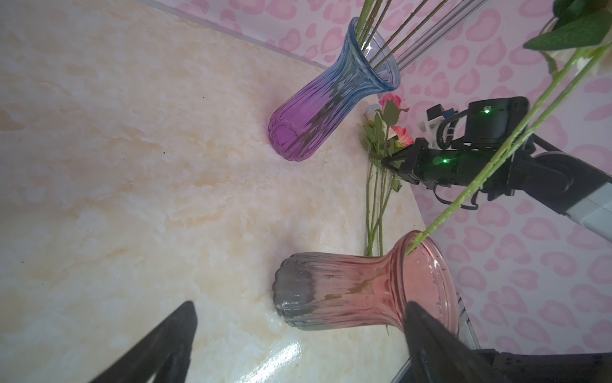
Q1. In 3D, how far are the fingertips from the vase at pixel column 307, row 118? A rough figure will do. Write numbers in words.
A1. Thirty-one centimetres

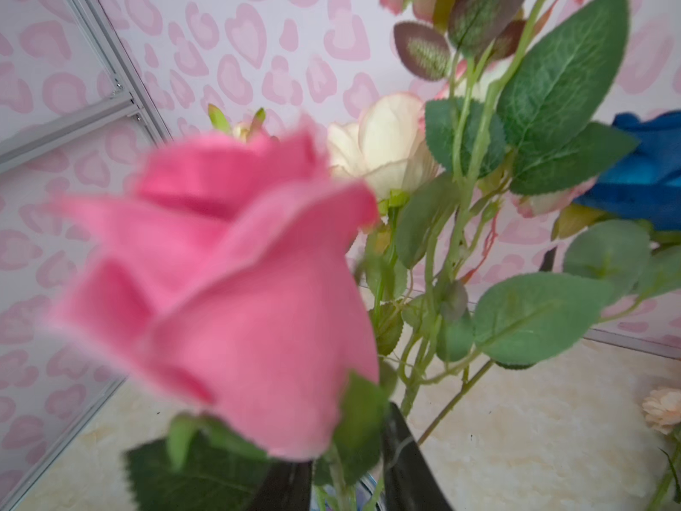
Q2. In 3D, how far are the fingertips from the blue rose? A rough figure will do. Write numbers in words.
A2. Fifteen centimetres

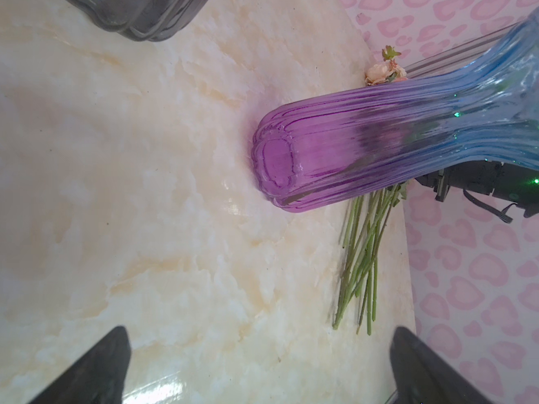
Q3. In 3D, how far are the fingertips from the vase at pixel column 342, row 144? A rough figure will do. Write numbers in words.
A3. Seventeen centimetres

